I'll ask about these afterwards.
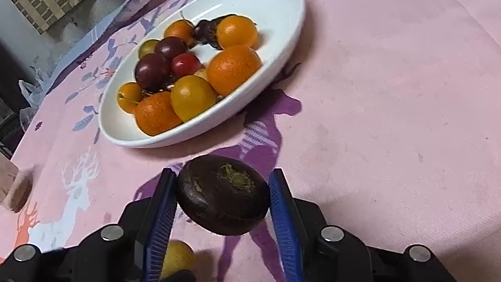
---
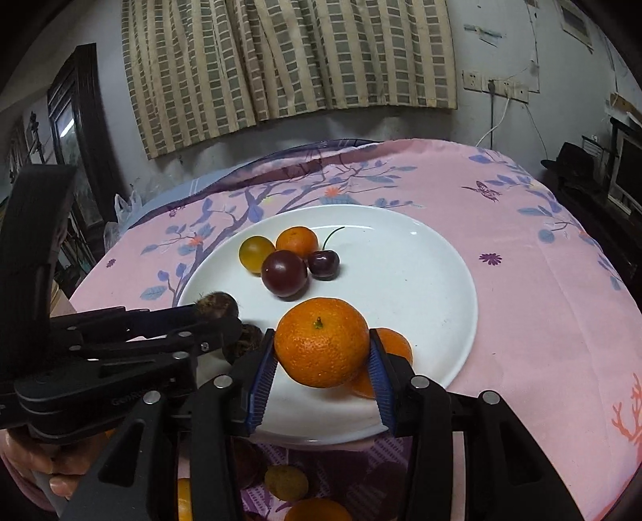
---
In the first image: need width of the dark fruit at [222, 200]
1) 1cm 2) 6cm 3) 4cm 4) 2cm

3)

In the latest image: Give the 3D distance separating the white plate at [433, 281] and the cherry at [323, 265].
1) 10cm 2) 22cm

1)

